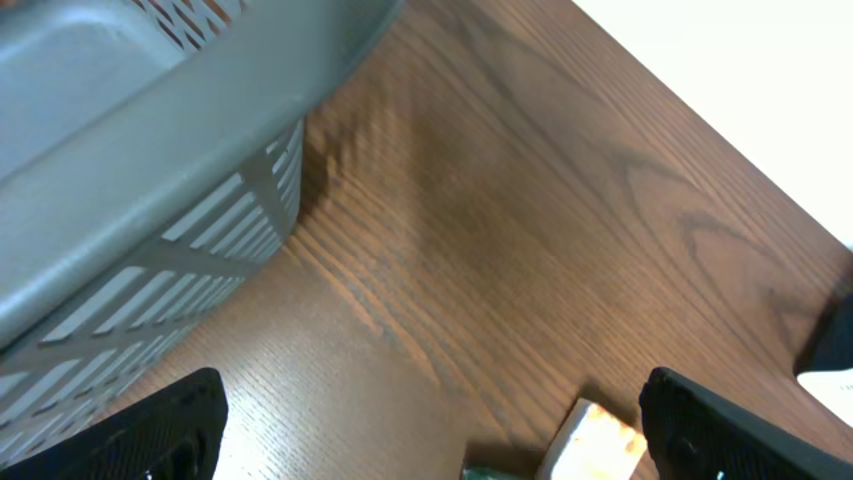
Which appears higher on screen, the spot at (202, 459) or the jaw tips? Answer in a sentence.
In the camera image, the jaw tips appear higher than the spot at (202, 459).
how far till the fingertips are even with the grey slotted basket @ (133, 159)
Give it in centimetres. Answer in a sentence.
Moving straight along its axis, the tool tip reaches the level of the grey slotted basket @ (133, 159) after 0.6 centimetres.
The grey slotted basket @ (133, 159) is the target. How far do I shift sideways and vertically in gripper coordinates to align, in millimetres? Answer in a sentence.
The alignment correction needed for the grey slotted basket @ (133, 159) in the gripper's own frame is 53 millimetres left and 51 millimetres up.
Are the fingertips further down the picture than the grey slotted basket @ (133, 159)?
Yes.
